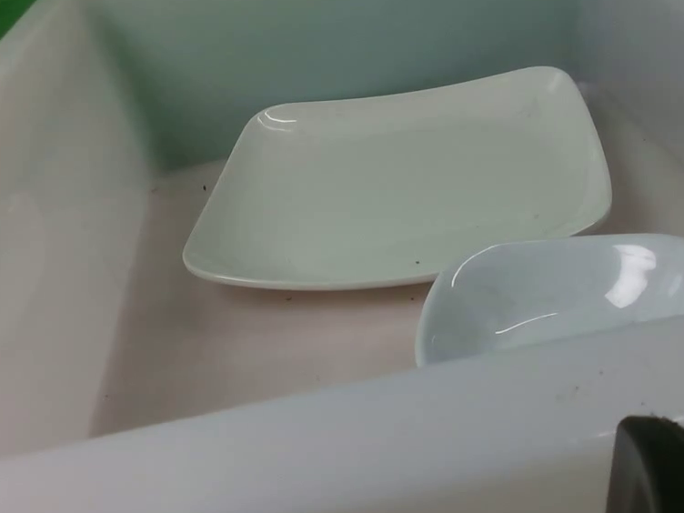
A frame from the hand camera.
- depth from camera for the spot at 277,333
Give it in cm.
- 39.5 centimeters
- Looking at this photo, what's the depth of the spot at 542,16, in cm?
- 58.3 centimeters
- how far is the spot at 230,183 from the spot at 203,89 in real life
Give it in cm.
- 10.8 centimeters
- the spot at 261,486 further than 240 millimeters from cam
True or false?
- False
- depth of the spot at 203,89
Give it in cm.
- 59.1 centimeters
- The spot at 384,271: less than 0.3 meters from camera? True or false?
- False
